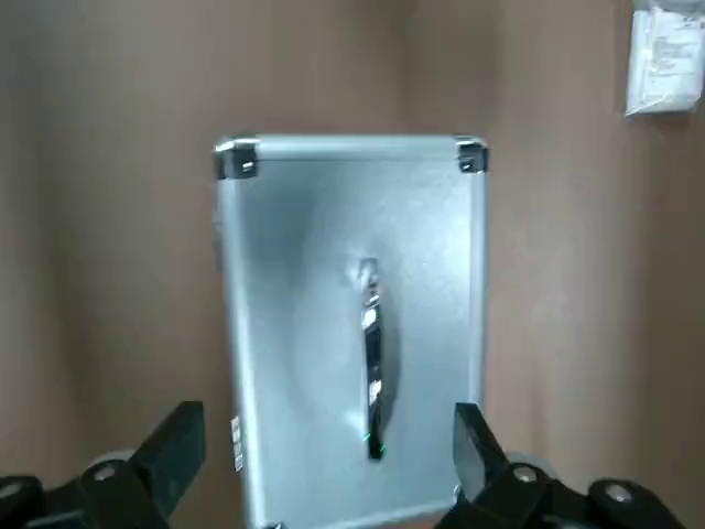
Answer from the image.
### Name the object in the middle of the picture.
A metal case with a handle

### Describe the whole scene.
A silver case with dark corner pieces and a shiny handle sits on a brown surface. Two black gripper fingers reach in from the bottom corners, and a small white packet with printing on it is at the top right.

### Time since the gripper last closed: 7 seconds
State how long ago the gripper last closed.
7 seconds

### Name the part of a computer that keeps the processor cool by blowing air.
The fan

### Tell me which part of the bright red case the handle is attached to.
The case is silver, not red; the handle is on its front face.

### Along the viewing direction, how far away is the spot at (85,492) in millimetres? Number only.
90

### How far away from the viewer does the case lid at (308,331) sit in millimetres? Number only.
242

